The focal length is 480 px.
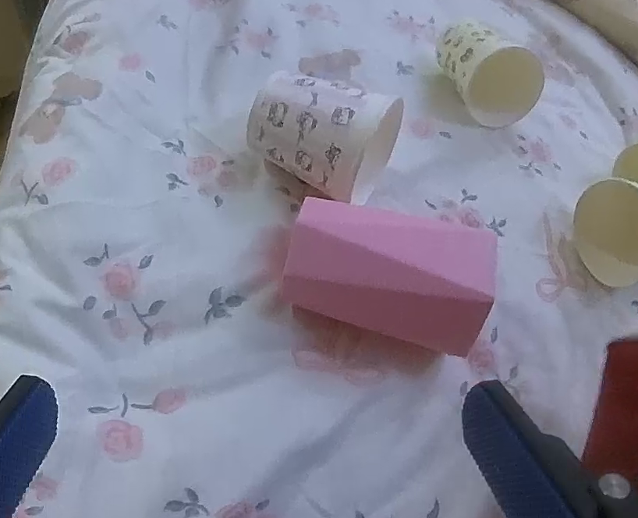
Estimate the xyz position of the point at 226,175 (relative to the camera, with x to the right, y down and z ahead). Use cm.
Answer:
(-5.4, -4.9, 27.8)

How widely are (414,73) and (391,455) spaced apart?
0.928 ft

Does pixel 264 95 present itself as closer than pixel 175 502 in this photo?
No

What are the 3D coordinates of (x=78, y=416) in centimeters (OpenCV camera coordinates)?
(-10.8, 7.4, 19.1)

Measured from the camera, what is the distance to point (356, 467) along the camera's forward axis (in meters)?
0.21

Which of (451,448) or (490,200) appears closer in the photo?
(451,448)

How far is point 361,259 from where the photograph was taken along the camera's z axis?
21.1cm

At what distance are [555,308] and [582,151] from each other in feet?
0.54

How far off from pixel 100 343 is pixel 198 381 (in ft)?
0.17

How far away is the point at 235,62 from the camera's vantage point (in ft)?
1.07

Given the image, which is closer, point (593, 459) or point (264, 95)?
point (593, 459)

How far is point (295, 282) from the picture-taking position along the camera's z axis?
21.9 centimetres

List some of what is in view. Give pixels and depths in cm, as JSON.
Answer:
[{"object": "pink faceted cup", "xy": [388, 275], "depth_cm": 21.0}]

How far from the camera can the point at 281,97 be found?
0.25 m

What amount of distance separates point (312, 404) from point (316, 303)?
0.05 meters

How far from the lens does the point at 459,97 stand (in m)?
0.35

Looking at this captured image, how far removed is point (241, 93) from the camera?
12.27 inches

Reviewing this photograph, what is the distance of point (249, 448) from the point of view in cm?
20.1
